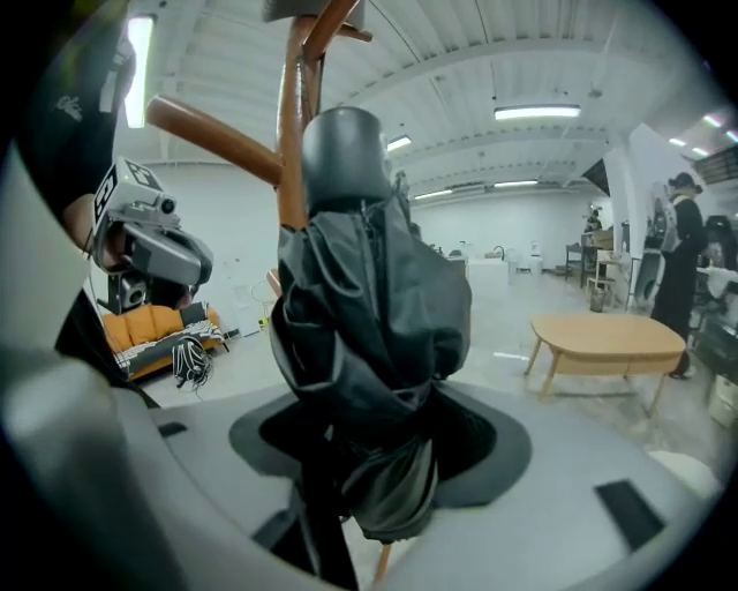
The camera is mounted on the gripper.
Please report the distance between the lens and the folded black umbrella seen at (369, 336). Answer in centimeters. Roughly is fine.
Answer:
6 centimeters
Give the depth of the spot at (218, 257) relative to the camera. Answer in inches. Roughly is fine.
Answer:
79 inches
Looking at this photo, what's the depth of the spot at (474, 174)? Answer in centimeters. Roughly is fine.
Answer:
383 centimeters
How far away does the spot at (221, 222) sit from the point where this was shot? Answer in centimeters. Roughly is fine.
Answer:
203 centimeters
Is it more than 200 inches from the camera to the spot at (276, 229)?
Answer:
no
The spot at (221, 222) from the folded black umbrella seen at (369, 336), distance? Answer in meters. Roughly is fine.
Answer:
3.30 meters
